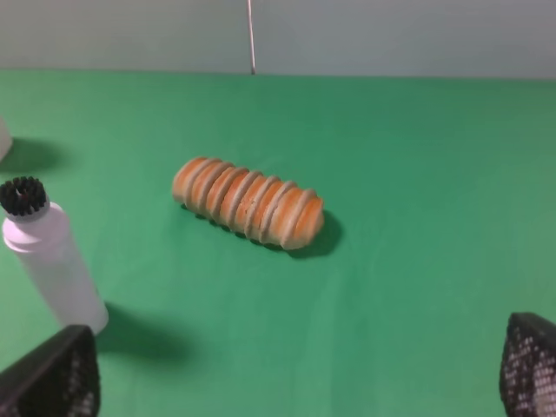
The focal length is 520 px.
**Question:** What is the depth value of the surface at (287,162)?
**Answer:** In this image, the depth of the surface at (287,162) is roughly 565mm.

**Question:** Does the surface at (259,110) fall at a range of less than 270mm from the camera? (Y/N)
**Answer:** N

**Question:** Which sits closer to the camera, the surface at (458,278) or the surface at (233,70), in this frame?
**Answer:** Between the surface at (233,70) and the surface at (458,278), the nearer to the camera turns out to be the surface at (458,278).

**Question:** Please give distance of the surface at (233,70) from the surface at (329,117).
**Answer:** As the crow flies, the surface at (233,70) to the surface at (329,117) is 151mm.

